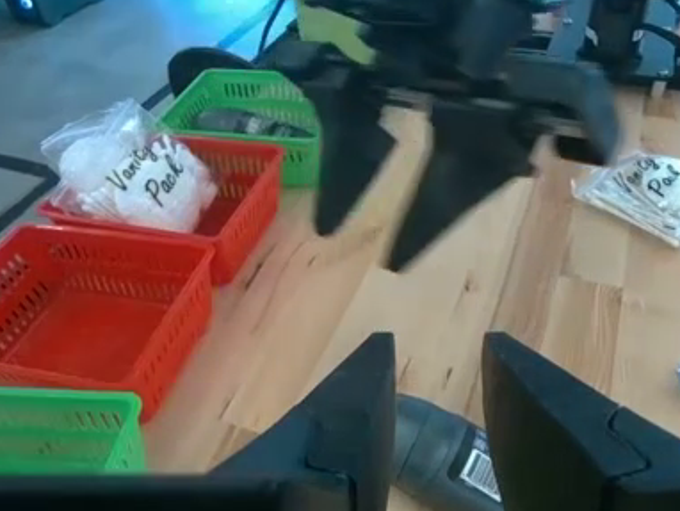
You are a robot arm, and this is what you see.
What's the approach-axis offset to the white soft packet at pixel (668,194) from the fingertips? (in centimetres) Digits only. 32.9
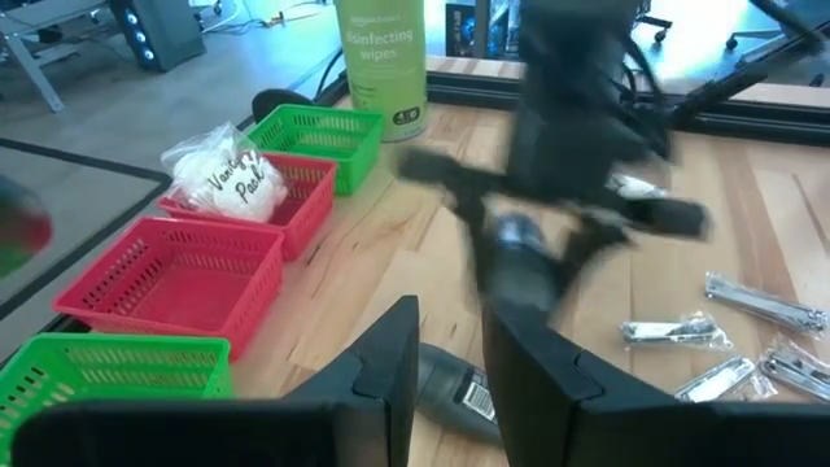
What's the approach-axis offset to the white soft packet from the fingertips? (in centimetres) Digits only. 31.1
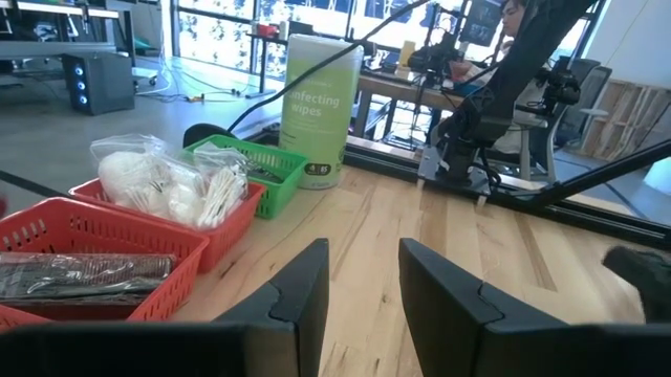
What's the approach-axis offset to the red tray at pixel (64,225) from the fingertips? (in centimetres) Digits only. 17.4
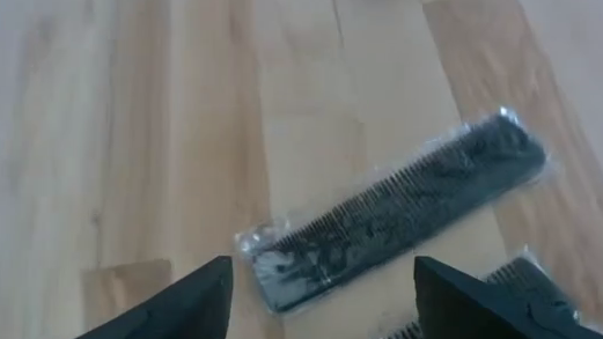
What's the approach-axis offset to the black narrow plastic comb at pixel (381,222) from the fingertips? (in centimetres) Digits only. 4.4
